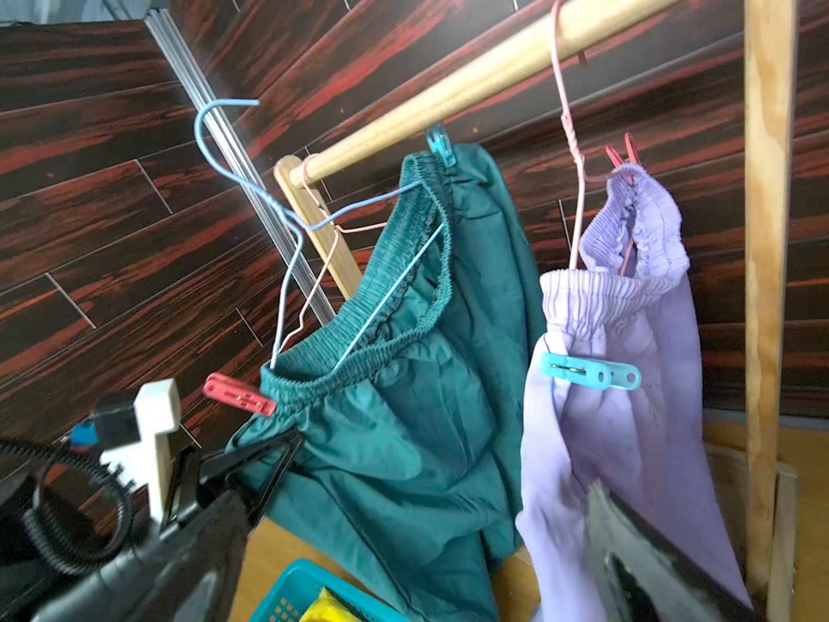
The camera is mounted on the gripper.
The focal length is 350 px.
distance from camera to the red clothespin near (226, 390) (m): 0.279
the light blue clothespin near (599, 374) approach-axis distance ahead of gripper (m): 0.084
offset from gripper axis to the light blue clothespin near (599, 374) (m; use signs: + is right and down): (0.098, 0.021)
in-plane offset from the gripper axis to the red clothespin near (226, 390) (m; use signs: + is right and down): (-0.147, 0.092)
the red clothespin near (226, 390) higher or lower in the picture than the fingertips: higher
